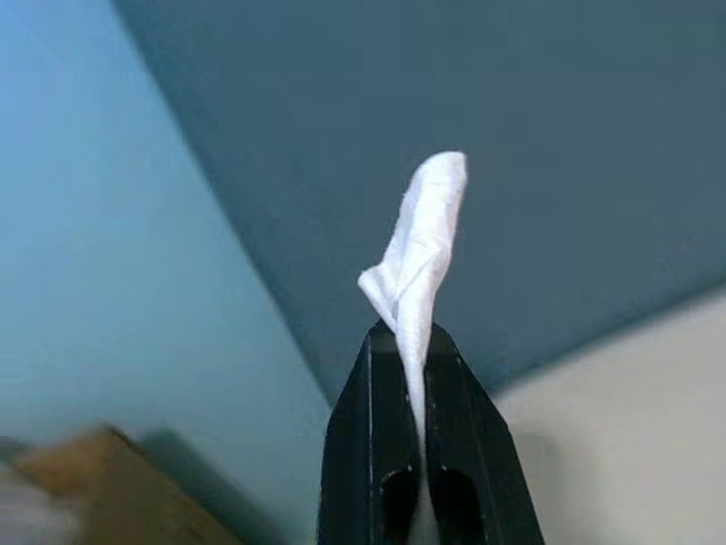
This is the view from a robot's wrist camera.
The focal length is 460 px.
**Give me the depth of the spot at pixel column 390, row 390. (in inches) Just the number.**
3.0

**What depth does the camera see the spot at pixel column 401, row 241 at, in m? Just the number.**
0.104

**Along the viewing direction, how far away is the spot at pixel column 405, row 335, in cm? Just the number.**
8.4

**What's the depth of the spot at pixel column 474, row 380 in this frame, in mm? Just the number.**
81

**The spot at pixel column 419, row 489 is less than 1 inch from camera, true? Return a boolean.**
False

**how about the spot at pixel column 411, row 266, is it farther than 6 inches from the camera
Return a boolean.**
False

